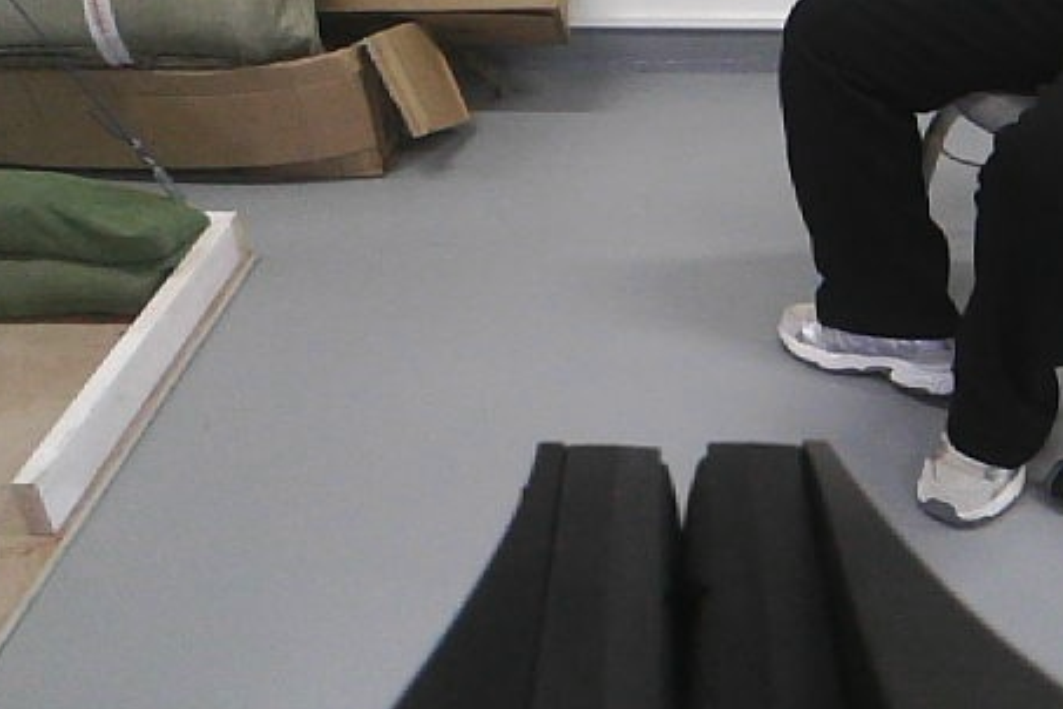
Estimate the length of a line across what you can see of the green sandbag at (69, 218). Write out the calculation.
Real span ≈ 12.5 cm
Endpoints: (68, 259), (71, 177)
Span in the image = √((71 - 68)² + (259 - 177)²) = 82 px
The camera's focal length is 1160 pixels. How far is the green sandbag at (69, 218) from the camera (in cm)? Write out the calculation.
Distance = focal length · real span / span in the image = 1160 · 12.5 / 82 = 176.8 cm
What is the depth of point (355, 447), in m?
1.513
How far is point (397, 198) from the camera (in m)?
2.127
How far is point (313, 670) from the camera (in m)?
1.203
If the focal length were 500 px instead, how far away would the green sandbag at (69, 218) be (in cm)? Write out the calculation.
Distance = focal length · real span / span in the image = 500 · 12.5 / 82 = 76.2 cm
